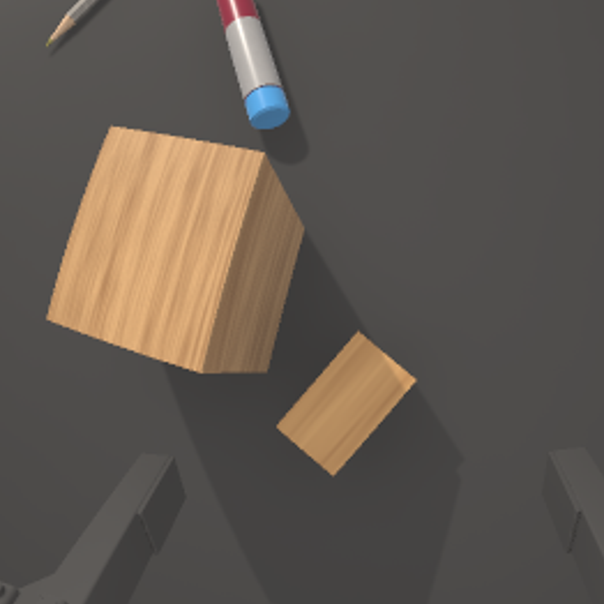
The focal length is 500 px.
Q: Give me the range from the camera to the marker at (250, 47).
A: Approximately 191 millimeters
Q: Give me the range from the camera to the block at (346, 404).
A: Approximately 159 millimeters
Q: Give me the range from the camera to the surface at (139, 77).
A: Approximately 216 millimeters
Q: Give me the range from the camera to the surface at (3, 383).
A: Approximately 207 millimeters
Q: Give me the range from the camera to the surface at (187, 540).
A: Approximately 185 millimeters
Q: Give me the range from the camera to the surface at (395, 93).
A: Approximately 196 millimeters
